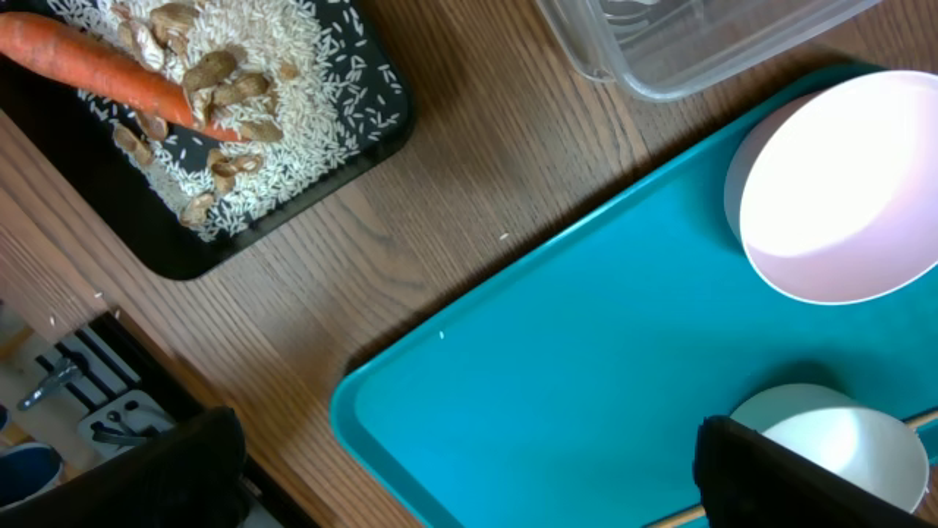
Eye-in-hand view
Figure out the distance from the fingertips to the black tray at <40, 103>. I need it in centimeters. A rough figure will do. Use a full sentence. The distance from the fingertips to the black tray at <40, 103> is 33cm.
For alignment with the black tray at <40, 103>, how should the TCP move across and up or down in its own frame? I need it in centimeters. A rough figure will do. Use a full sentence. The sideways and vertical offset from the gripper's axis to the black tray at <40, 103> is 25cm left and 4cm up.
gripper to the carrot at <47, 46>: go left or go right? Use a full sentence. The carrot at <47, 46> lies to the gripper's left.
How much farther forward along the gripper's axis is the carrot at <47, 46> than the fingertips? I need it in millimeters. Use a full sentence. To be level with the carrot at <47, 46>, the gripper must still advance 198mm.
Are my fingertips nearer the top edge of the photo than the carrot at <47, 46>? No.
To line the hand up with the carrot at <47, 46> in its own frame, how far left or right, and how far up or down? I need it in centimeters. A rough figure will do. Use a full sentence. To center the carrot at <47, 46> on the tool axis, the gripper moves 22cm left and 7cm up.
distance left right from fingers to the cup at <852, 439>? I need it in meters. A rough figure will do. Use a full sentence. To be in line with the cup at <852, 439>, the fingertips should slide 0.28m right.
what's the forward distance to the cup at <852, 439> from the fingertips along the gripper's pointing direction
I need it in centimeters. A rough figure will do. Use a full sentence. Counting only the direction the gripper points, the cup at <852, 439> is ahead of the jaw tips by 19cm.
